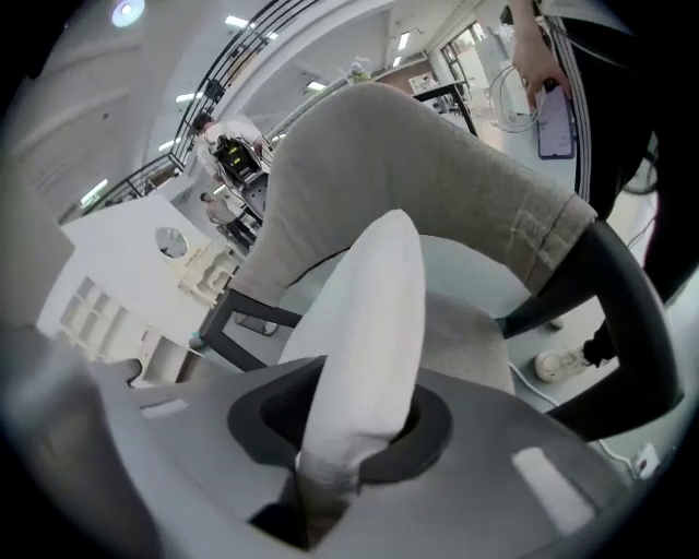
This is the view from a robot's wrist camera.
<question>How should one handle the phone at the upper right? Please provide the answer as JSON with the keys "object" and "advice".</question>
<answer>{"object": "phone", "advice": "Grip it gently by its edges and avoid dropping it or pressing hard on the screen."}</answer>
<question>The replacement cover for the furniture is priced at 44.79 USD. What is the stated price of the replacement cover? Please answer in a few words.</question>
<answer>44.79 USD</answer>
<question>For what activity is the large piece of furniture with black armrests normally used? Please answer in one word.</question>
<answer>Sitting</answer>
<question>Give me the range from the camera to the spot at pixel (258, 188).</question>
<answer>111.4 cm</answer>
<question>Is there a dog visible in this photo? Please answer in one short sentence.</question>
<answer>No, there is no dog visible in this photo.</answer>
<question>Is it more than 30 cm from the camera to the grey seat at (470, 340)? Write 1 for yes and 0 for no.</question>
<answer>0</answer>
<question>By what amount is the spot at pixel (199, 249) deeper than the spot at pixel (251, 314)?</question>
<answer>183.7 cm</answer>
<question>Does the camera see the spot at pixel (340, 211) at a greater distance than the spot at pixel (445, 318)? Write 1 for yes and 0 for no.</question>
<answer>1</answer>
